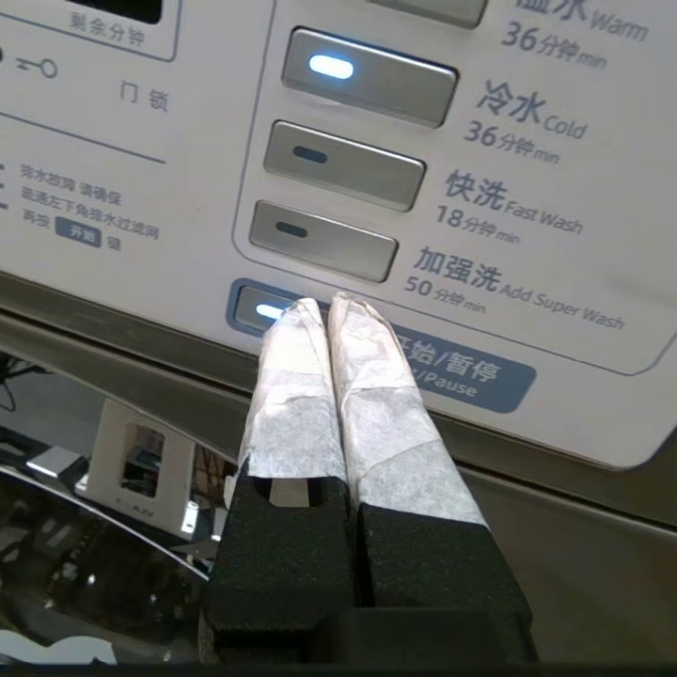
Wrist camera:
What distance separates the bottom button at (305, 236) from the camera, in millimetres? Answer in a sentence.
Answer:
The bottom button at (305, 236) has a depth from the camera of 118 millimetres.
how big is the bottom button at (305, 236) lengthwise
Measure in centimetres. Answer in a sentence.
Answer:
Measured along its longest side, the bottom button at (305, 236) is about 2.8 centimetres.
